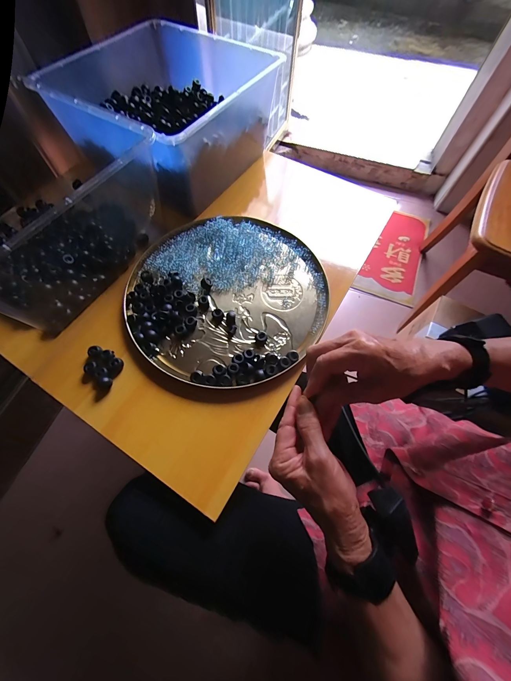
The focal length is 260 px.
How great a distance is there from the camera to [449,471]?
0.922 ft

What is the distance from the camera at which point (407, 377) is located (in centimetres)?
24.5

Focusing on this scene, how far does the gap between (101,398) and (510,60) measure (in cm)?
148.4

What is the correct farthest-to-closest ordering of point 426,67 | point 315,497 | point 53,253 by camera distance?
1. point 426,67
2. point 53,253
3. point 315,497

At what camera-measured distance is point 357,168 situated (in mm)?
1275

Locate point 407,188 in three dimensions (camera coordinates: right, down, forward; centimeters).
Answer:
(72.9, -72.7, 126.3)

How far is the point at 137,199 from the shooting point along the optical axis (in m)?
0.47

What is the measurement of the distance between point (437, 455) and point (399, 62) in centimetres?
273.4

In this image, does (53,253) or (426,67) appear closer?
(53,253)

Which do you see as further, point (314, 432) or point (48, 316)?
point (48, 316)

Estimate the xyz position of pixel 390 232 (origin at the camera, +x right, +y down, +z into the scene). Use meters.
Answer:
(0.585, -0.467, 1.143)

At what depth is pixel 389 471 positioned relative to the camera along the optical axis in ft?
1.16

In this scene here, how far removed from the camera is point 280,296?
40.4 cm

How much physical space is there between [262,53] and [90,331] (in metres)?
0.55

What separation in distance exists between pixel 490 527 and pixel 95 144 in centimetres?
70.8

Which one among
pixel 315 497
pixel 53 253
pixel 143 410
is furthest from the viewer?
pixel 53 253

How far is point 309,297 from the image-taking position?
1.317ft

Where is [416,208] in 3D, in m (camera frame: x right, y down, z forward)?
(0.765, -0.625, 1.253)

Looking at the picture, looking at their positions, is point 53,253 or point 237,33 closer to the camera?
point 53,253

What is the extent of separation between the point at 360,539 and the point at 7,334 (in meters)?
0.50

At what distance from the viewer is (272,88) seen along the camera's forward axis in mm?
1054

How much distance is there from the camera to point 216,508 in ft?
0.97

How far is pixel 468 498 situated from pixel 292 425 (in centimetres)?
18.2
